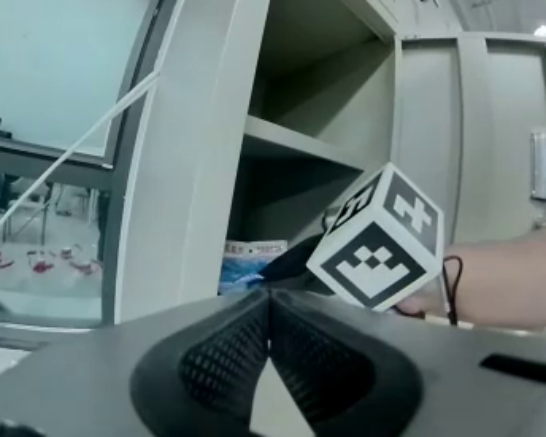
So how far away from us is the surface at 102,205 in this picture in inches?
30.7 inches
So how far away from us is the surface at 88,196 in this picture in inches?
29.8 inches
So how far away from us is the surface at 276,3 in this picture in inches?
11.1 inches
